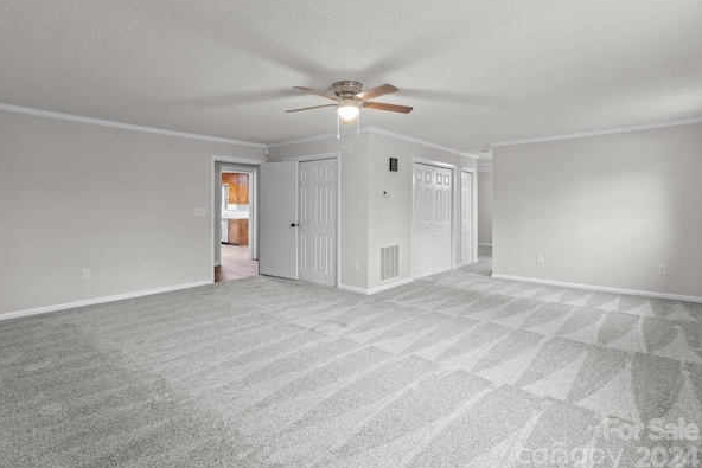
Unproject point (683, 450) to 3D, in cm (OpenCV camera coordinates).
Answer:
(166, 109, 188)

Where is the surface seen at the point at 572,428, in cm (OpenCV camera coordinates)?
(121, 107, 205)

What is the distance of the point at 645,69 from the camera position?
3007 mm

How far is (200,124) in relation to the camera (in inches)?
195

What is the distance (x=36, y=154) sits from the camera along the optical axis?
4.20m

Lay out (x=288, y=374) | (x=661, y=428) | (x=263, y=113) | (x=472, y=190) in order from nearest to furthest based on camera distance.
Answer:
(x=661, y=428) → (x=288, y=374) → (x=263, y=113) → (x=472, y=190)

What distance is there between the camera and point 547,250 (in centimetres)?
585

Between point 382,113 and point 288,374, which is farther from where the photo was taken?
point 382,113

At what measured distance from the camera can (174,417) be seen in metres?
2.14

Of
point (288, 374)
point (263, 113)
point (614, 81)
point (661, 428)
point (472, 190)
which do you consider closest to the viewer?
point (661, 428)

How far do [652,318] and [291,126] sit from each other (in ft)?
16.0

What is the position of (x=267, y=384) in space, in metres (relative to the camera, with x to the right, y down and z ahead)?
(-0.58, 1.04, 2.54)

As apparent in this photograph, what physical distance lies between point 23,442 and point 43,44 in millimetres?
2486

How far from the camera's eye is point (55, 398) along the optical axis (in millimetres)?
2329

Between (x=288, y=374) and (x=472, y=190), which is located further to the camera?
(x=472, y=190)

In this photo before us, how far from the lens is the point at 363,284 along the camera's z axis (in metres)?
5.29

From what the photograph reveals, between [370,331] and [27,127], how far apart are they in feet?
14.5

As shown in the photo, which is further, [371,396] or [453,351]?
[453,351]

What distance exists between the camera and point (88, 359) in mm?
2938

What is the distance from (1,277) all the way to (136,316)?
1.51 m

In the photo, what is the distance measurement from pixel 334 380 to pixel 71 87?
11.5ft

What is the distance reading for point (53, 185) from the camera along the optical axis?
14.2 ft

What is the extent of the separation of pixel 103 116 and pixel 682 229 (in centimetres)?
737
